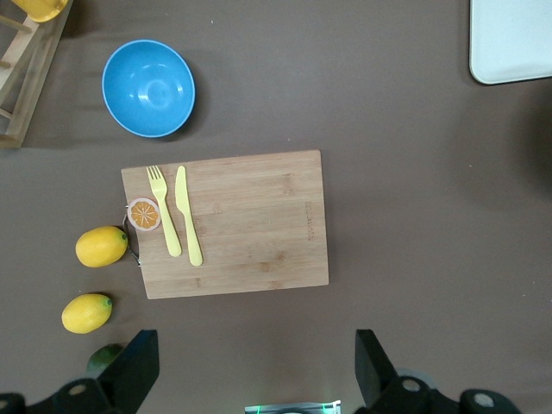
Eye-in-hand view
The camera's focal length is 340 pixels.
<question>How much should the claw move across and up or down to aim at the cutting board at (257, 204)?</question>
<answer>Left by 2.6 centimetres, up by 3.7 centimetres.</answer>
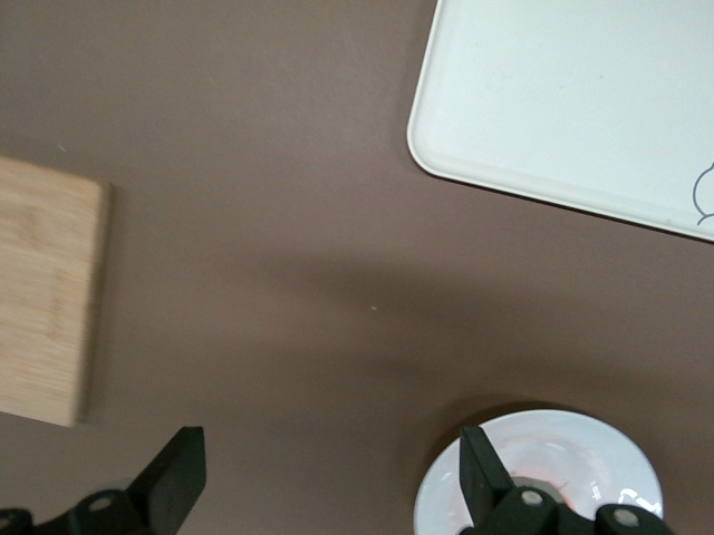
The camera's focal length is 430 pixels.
<question>How much should the claw move across and up or down to aim at the cutting board at (52, 212)?</question>
<answer>Left by 25.8 centimetres, up by 9.6 centimetres.</answer>
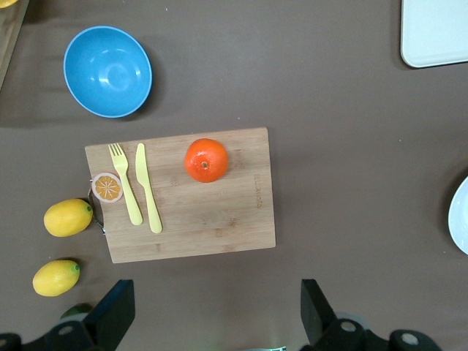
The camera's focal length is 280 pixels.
<question>How much should the claw move across and up or down to aim at the orange at (205, 162)?</question>
<answer>Left by 4.0 centimetres, up by 6.2 centimetres.</answer>
